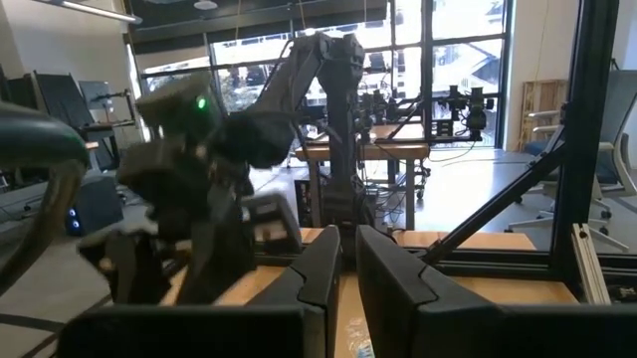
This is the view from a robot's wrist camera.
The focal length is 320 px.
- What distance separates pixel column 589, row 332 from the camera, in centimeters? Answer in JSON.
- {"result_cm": 3.6}
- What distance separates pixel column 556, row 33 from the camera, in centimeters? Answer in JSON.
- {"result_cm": 356.0}
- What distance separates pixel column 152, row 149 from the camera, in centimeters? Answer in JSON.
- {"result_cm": 24.3}
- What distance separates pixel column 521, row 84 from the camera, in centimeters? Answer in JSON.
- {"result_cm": 378.8}
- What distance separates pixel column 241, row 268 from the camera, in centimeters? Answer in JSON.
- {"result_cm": 24.9}
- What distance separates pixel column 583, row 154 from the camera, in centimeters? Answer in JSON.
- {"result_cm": 47.5}
